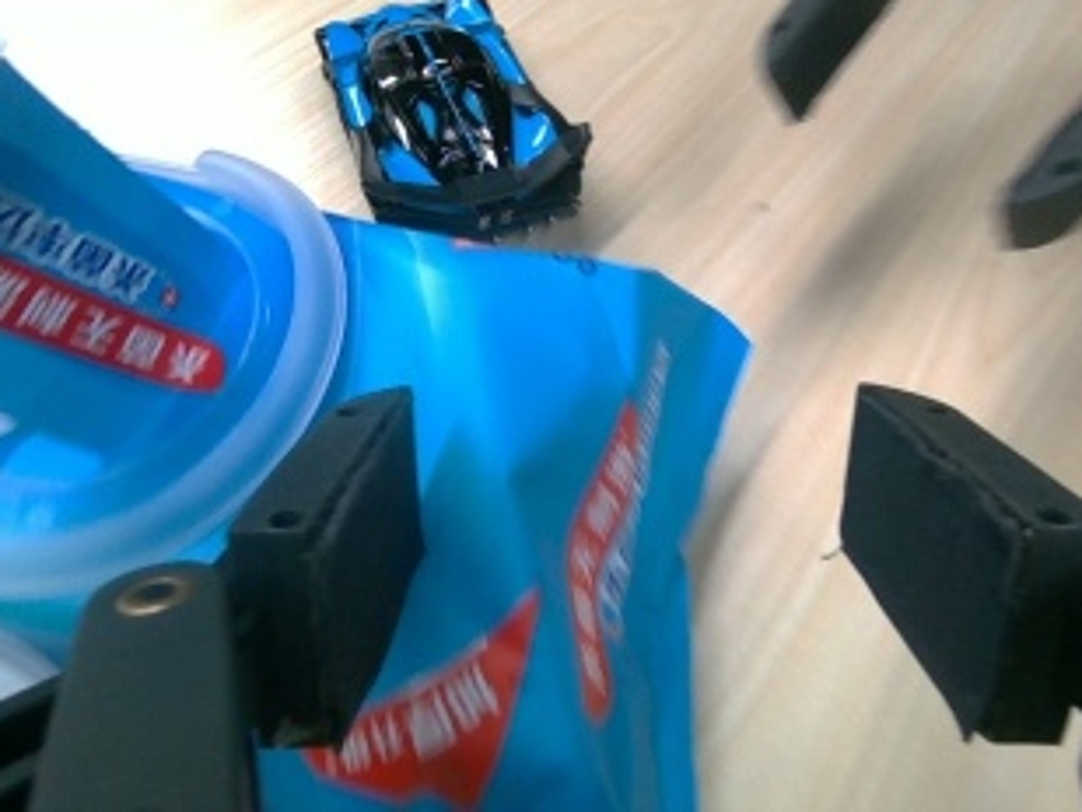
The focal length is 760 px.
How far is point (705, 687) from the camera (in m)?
0.16
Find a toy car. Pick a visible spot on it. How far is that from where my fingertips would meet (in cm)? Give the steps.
Where the fingertips would meet: at (625, 442), depth ≈ 11.4 cm
Toy car: at (470, 155), depth ≈ 22.8 cm
Ahead = object depth - fingertip depth = 22.8 - 11.4 = 11.4 cm
Right of the fingertips ≈ -3.7 cm
Down from the fingertips ≈ -7.9 cm
Distance = √(ahead² + right² + down²) = √(11.4² + (-3.7)² + (-7.9)²) = 14.4 cm
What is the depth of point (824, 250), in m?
0.23
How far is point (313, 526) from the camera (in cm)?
6.8
